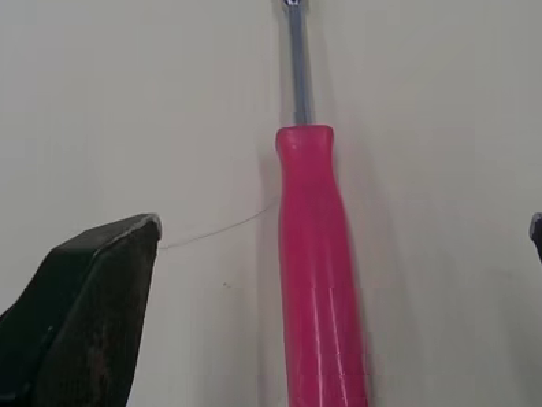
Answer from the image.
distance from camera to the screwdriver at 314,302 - 5.4 in
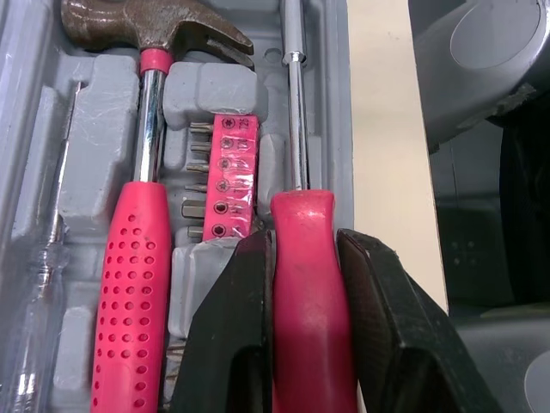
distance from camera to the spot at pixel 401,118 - 5.9 in
